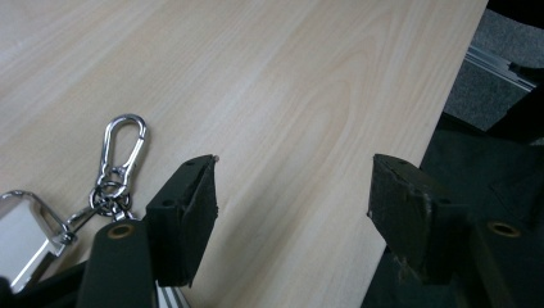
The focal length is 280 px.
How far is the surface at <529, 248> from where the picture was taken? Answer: about 2.3 inches
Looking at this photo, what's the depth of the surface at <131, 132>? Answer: about 5.8 inches
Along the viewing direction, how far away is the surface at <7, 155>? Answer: about 5.3 inches
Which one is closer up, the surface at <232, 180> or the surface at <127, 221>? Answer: the surface at <127, 221>
